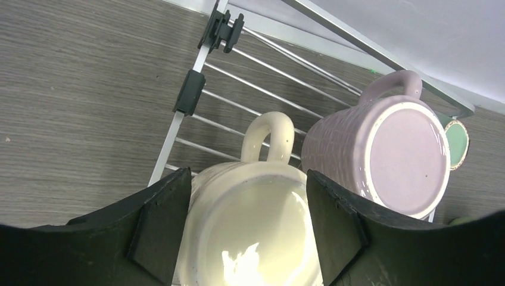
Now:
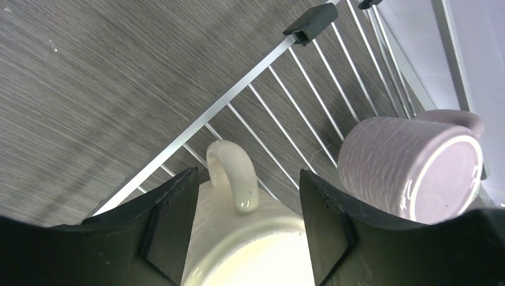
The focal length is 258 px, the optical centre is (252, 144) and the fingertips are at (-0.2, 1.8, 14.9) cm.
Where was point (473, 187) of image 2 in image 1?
[445, 153]
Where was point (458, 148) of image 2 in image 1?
[398, 117]
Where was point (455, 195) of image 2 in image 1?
[428, 162]
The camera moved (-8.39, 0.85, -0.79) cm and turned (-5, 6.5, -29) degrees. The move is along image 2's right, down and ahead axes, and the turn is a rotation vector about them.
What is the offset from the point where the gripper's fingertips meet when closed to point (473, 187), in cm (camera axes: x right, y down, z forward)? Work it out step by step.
Match in image 1: (445, 153)
Lens distortion: small
Without the rotation = (445, 153) rotated by (5, -6.5, 29) degrees = (381, 210)
Disparity in x = 381 − 473 = -92 px
Pixels from centre = 381 − 252 = 129 px
Depth = (focal length × move right − pixels from centre × move ahead) ÷ disparity = (258 × (-8.39) − 129 × (-0.79)) ÷ (-92) = (-2164.62 − (-101.91)) ÷ (-92) = -2062.71 ÷ (-92) = 22.4 cm
Right of the camera ≈ 19.4 cm
Down from the camera ≈ 3.8 cm
Offset = (right, down, depth) − fingertips = (19.4, 3.8, 22.4) − (-0.2, 1.8, 14.9) = (19.6, 2.0, 7.5) cm
Between the fingers? no
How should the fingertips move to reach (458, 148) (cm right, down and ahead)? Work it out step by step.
Match in image 1: (398, 117)
Lens distortion: small
Without the rotation = (398, 117) rotated by (5, -6.5, 29) degrees = (363, 161)
Disparity in x = 363 − 458 = -95 px
Pixels from centre = 363 − 252 = 111 px
Depth = (focal length × move right − pixels from centre × move ahead) ÷ disparity = (258 × (-8.39) − 111 × (-0.79)) ÷ (-95) = (-2164.62 − (-87.69)) ÷ (-95) = -2076.93 ÷ (-95) = 21.9 cm
Right of the camera ≈ 17.7 cm
Down from the camera ≈ 0.3 cm
Offset = (right, down, depth) − fingertips = (17.7, 0.3, 21.9) − (-0.2, 1.8, 14.9) = (17.9, -1.5, 7.0) cm
Between the fingers? no
